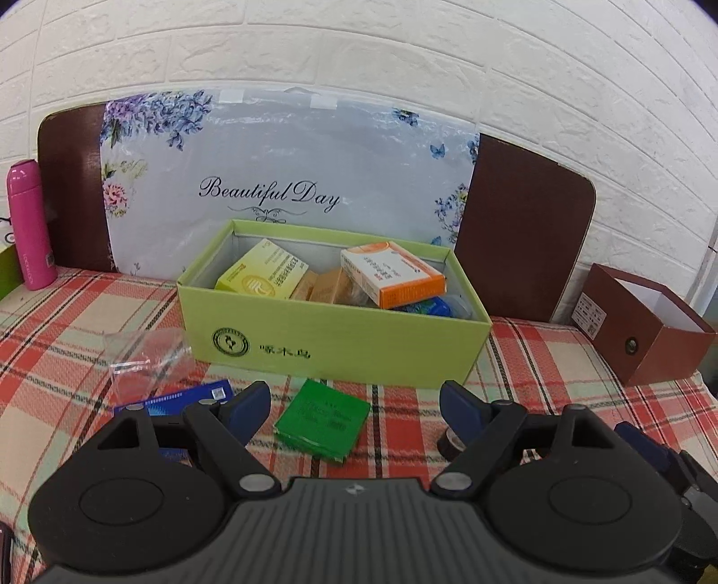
Q: Is the surface at (401, 365) more distant from the camera than 20 cm? Answer yes or no.
A: yes
Q: How far away does the surface at (123, 84) sit from the point where this was shot? Measure in centimetres.
A: approximately 29.1 cm
Q: Depth of the surface at (493, 318) from the viewer? Measure in centimetres.
A: approximately 45.4 cm
